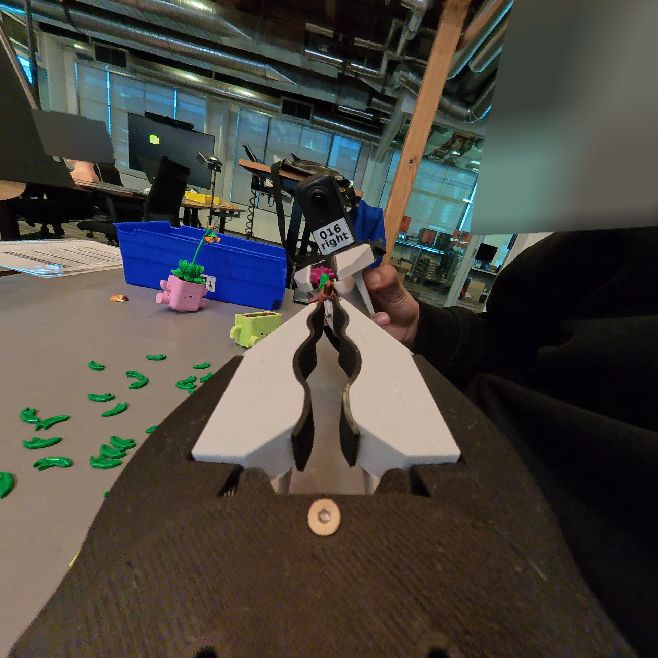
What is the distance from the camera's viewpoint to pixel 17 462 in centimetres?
17.6

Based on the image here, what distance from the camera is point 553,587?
0.045m

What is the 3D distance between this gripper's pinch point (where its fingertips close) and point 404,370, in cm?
7.4

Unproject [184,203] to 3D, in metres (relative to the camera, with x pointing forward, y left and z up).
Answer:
(3.247, 1.699, 1.473)

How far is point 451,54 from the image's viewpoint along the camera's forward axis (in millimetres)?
2326

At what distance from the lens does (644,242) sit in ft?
0.674

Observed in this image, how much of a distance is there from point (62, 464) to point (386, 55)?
15.422 feet

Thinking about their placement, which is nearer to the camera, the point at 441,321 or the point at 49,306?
the point at 441,321

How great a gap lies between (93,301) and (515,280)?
1.869ft

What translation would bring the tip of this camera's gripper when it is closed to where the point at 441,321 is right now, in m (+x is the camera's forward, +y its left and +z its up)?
(0.162, -0.129, -0.006)

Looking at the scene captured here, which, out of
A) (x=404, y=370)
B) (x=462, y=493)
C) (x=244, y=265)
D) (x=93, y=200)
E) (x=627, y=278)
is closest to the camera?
(x=462, y=493)

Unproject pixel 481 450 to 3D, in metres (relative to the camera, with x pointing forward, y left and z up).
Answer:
(0.066, -0.036, -0.029)

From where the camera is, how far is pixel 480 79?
9.760 ft

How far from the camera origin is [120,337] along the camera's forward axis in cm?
33.8

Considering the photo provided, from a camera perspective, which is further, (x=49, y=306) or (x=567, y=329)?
(x=49, y=306)

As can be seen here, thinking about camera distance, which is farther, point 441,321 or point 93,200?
point 93,200

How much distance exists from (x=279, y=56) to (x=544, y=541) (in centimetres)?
551.5

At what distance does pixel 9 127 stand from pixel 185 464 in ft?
1.822

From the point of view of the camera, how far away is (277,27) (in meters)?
3.654

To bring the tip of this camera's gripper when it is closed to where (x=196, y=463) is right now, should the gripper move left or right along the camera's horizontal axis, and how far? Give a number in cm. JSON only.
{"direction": "left", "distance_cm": 3.0}

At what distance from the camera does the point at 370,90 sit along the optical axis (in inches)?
174.10

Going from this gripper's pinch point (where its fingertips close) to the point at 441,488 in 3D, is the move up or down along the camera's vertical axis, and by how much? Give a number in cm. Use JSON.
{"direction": "down", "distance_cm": 4.8}

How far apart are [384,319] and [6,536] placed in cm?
27.4

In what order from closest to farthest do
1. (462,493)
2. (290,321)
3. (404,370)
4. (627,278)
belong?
(462,493) < (404,370) < (290,321) < (627,278)

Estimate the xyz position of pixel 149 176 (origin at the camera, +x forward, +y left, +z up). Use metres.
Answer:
(2.901, 1.882, 1.605)

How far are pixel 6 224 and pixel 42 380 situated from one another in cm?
248.9

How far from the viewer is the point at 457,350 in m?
0.319
